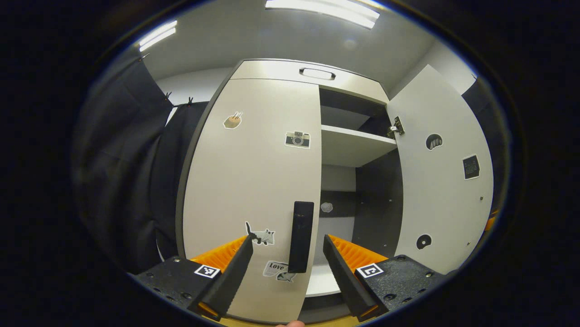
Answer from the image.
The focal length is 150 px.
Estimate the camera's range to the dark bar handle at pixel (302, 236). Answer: approximately 19.5 cm
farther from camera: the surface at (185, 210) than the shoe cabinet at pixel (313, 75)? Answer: no
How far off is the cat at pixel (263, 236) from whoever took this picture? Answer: approximately 21.8 cm
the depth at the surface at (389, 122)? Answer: approximately 34.8 cm
